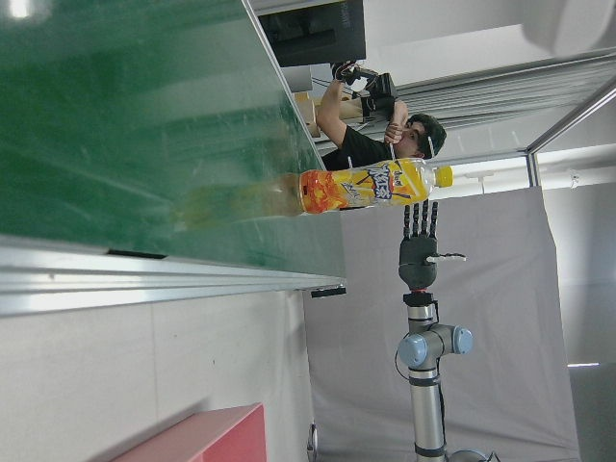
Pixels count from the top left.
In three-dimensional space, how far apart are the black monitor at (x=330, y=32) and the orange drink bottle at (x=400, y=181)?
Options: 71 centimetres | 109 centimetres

71 centimetres

